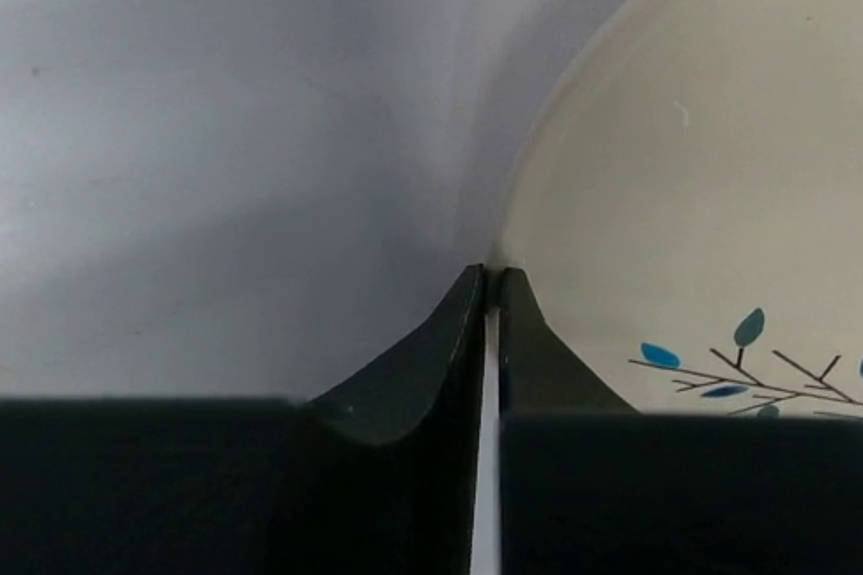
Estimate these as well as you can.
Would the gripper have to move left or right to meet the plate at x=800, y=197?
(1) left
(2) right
(2)
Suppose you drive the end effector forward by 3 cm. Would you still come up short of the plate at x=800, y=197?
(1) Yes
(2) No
(2)
